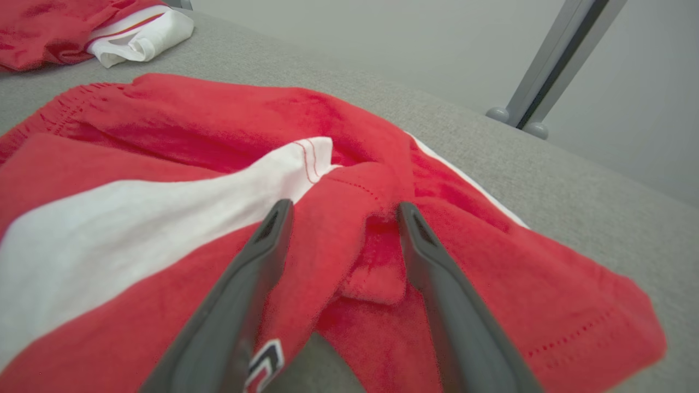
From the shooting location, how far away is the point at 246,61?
268mm

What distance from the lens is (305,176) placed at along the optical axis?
0.130m

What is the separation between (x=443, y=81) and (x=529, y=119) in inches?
6.57

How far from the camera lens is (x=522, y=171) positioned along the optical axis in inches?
8.12

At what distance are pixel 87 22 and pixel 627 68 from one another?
0.651 m

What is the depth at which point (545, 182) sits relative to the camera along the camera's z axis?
20.2 cm

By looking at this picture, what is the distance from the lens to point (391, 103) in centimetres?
25.1

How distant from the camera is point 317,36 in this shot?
23.78 inches

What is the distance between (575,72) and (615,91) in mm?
62

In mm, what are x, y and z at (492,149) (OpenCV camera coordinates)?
(120, -37, 222)

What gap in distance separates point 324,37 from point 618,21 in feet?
1.662

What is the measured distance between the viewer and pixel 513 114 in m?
0.474

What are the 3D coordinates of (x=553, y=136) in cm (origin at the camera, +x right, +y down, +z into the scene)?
(35.7, -10.0, 45.5)

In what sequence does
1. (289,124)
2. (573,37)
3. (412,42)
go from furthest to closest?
1. (412,42)
2. (573,37)
3. (289,124)

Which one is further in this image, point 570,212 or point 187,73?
point 187,73

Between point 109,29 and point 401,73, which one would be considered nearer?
point 109,29

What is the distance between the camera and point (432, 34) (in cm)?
47.1

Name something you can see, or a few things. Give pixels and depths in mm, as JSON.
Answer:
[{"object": "garment", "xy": [191, 108], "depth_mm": 143}]
